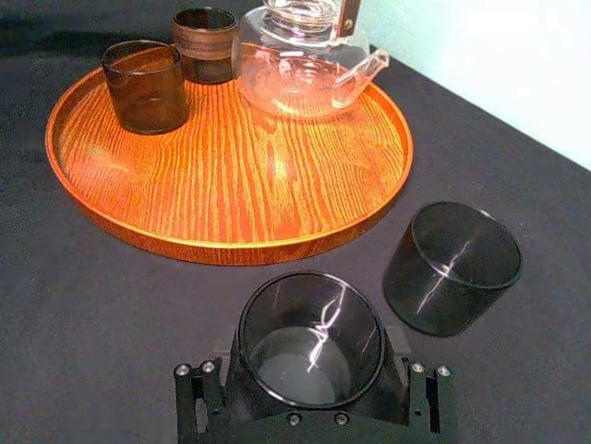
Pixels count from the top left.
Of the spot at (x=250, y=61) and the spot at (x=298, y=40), the spot at (x=298, y=40) is higher.
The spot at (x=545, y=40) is 8.6cm above the table.
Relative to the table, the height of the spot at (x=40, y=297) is 0.0cm.
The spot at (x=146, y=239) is 1.5cm above the table.
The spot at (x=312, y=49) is 7.3cm above the table.
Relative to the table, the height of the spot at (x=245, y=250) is 1.8cm.
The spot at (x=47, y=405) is 0.0cm above the table.
